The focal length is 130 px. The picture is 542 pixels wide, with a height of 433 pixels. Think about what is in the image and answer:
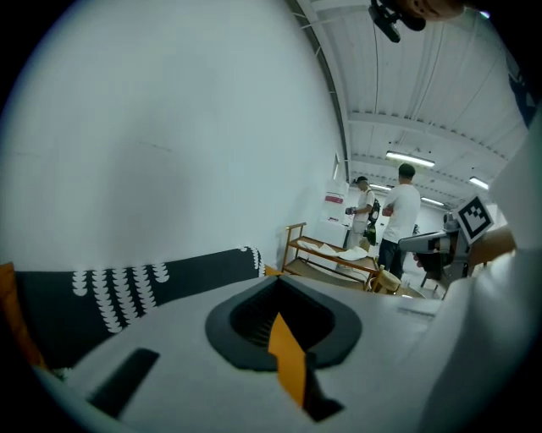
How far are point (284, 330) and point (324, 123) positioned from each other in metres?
1.968

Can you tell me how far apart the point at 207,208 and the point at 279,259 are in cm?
84.8

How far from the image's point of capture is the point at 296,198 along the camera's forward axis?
1.126 m

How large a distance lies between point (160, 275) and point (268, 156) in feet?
2.356

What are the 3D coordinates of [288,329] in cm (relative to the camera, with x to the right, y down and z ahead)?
(5.1, 40.4, 35.7)

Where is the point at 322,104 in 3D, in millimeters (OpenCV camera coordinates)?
(576, -1311, 1188)

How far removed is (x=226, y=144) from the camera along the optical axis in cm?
45.5

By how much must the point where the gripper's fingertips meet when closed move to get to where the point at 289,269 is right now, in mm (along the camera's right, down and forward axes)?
(114, 382, 847)

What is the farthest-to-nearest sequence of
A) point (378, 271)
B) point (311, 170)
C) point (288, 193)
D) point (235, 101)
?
point (311, 170) → point (288, 193) → point (378, 271) → point (235, 101)

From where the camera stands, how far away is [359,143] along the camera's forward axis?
8.451 ft

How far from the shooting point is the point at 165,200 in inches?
12.81

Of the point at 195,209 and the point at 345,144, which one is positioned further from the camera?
the point at 345,144

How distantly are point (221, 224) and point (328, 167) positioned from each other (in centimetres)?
191.8

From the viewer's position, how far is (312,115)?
103.9 cm

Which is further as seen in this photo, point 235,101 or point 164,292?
point 235,101

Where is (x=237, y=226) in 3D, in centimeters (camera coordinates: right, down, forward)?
(-17.7, 5.8, 61.1)

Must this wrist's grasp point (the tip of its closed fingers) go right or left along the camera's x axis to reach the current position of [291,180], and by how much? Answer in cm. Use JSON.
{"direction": "right", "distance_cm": 13.1}

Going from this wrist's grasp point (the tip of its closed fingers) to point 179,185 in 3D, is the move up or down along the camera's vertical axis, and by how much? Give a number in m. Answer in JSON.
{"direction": "up", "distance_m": 0.146}

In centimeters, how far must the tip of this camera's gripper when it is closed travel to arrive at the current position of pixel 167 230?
42.6

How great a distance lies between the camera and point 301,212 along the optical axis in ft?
4.214

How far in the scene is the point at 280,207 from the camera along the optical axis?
918 millimetres

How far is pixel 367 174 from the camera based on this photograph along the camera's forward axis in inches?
158.19

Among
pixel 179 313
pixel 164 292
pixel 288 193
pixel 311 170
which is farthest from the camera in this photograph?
pixel 311 170

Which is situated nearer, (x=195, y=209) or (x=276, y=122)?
(x=195, y=209)

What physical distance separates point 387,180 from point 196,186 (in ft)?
18.649

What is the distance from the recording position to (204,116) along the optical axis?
1.137 feet

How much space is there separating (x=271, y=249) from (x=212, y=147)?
0.768 meters
